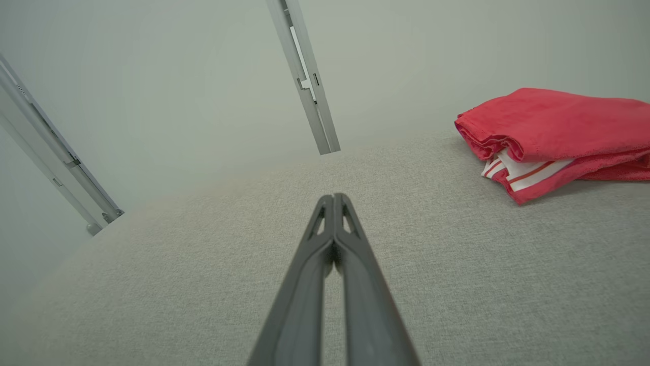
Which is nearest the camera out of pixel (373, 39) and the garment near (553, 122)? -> the garment near (553, 122)
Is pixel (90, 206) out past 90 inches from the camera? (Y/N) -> N
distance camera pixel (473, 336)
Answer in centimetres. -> 17.4 centimetres
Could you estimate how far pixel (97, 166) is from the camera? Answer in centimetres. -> 102.5 centimetres
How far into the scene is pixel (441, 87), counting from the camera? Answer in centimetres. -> 70.5 centimetres
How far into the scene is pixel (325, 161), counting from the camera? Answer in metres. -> 0.486 metres
